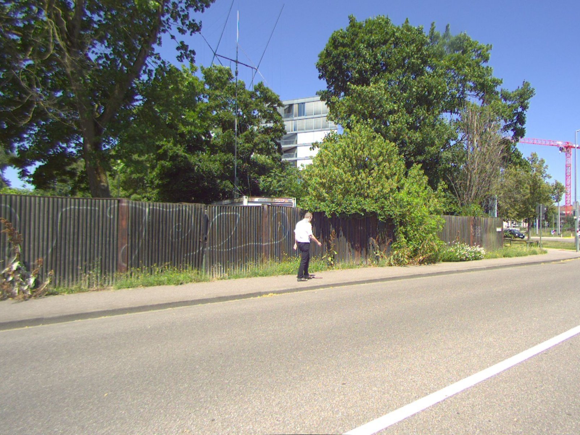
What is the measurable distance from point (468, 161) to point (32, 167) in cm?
2233

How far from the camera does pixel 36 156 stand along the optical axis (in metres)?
17.6

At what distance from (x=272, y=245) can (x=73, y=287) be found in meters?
5.30

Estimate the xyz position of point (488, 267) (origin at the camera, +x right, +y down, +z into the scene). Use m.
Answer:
(7.55, 1.83, 13.14)

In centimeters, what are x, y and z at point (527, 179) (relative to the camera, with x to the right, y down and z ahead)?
(2407, -369, 3487)

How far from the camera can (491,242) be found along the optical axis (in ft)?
62.2

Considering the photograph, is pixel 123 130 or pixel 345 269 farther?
pixel 123 130

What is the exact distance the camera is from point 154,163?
29363mm

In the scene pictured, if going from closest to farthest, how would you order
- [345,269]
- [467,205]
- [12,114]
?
1. [345,269]
2. [12,114]
3. [467,205]

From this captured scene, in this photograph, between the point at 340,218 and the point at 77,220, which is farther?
the point at 340,218

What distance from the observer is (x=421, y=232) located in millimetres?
14052

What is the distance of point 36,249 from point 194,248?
3414 mm

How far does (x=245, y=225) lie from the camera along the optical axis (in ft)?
35.4

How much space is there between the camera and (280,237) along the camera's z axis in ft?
37.6

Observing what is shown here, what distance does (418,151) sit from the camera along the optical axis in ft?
71.3

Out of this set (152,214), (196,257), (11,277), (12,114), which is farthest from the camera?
(12,114)

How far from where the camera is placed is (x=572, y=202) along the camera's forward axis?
79.9 feet

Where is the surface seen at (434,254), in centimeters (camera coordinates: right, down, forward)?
(624, 153, 1505)

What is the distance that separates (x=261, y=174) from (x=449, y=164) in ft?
45.2

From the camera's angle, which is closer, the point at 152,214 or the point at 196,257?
the point at 152,214

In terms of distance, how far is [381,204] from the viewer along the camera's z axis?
45.7 feet

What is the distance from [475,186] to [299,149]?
6129cm

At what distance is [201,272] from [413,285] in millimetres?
5630
